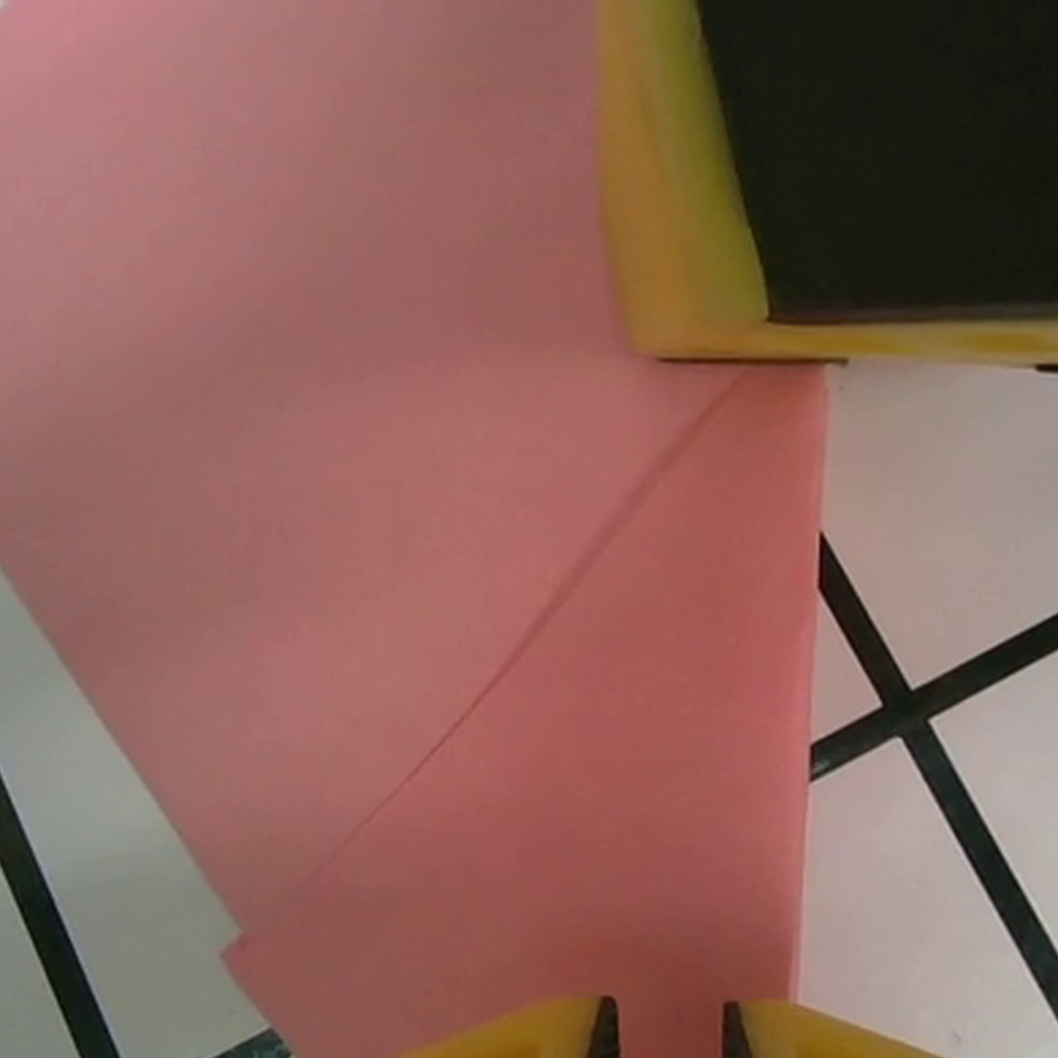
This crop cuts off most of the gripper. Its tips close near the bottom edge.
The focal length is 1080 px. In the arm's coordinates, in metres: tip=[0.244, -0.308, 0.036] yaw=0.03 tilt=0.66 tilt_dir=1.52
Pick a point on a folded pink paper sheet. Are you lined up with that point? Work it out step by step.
Folded pink paper sheet: pixel (473, 543)
Going straight down, the gripper lands at: (655, 1008)
Gap right in the image ≈ -0.022 m
Gap up in the image ≈ 0.054 m
Image right, in the arm's axes = (cos(yaw), sin(yaw)) = (cos(0.03), sin(0.03)) = (1.000, 0.030)
Image up, in the arm's axes = (-sin(yaw), cos(yaw)) = (-0.030, 1.000)
Move = gap right × image right + gap up × image up = -0.022 × (1.000, 0.030) + 0.054 × (-0.030, 1.000) = (-0.024, 0.053) m
Goal = tip + move = (0.244, -0.308) + (-0.024, 0.053) = (0.220, -0.255) m
Length of the move = √((-0.024)² + 0.053²) = 0.058 m
Lined up (within 0.02 m)? 0.058 ≥ 0.02, so no
